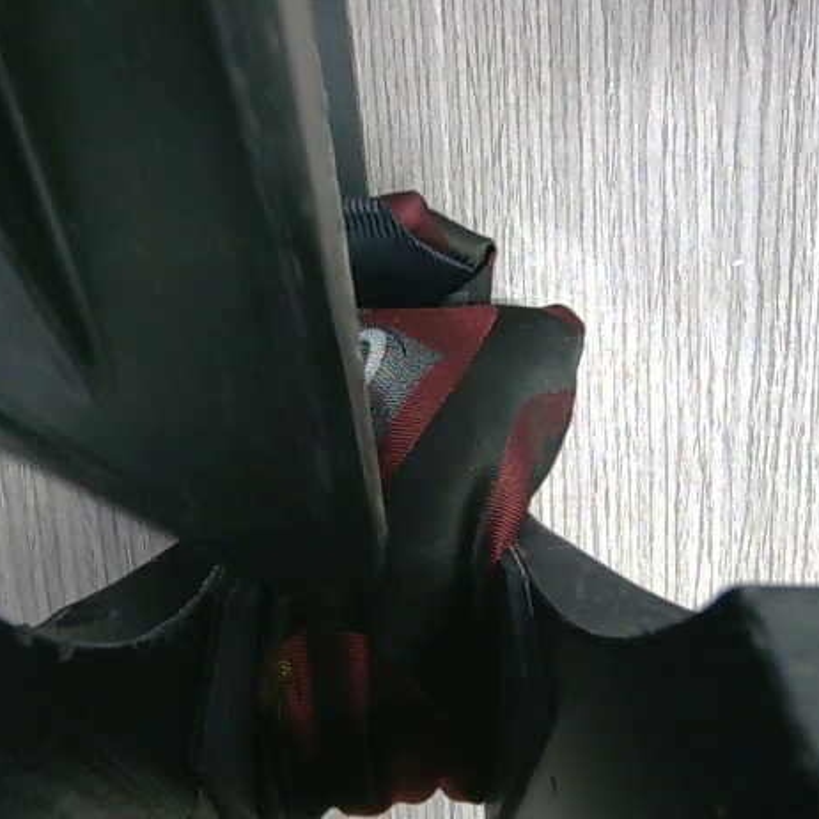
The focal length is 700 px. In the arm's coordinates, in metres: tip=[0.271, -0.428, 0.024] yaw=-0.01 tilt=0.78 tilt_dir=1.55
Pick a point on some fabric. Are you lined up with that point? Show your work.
Fabric: at (378, 694)
Going straight down, the gripper lands at: (377, 482)
Error right in the image ≈ 0.000 m
Error up in the image ≈ -0.015 m
Image right, in the arm's axes = (cos(yaw), sin(yaw)) = (cos(-0.01), sin(-0.01)) = (1.000, -0.010)
Image up, in the arm's axes = (-sin(yaw), cos(yaw)) = (0.010, 1.000)
Move = error right × image right + error up × image up = 0.000 × (1.000, -0.010) + (-0.015) × (0.010, 1.000) = (0.000, -0.015) m
New position = tip + move = (0.271, -0.428) + (0.000, -0.015) = (0.271, -0.443) m
Distance to move = √(0.000² + (-0.015)²) = 0.015 m
Lined up (within 0.02 m)? 0.015 < 0.02, so yes
